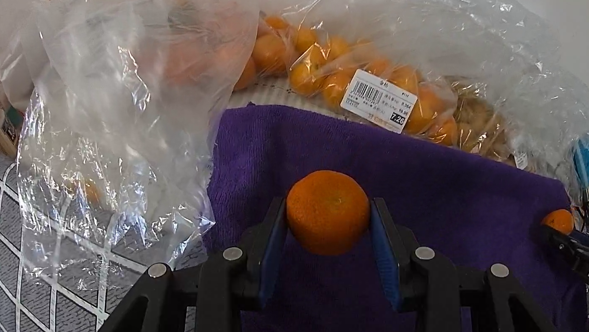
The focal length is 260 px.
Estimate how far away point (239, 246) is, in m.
0.080
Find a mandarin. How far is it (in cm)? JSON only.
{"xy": [328, 211], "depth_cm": 10.5}
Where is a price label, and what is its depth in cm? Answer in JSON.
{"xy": [365, 83], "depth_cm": 20.9}
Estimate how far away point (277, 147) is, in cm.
14.8
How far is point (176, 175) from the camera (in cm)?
12.6
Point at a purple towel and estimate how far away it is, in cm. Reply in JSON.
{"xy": [437, 205], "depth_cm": 18.2}
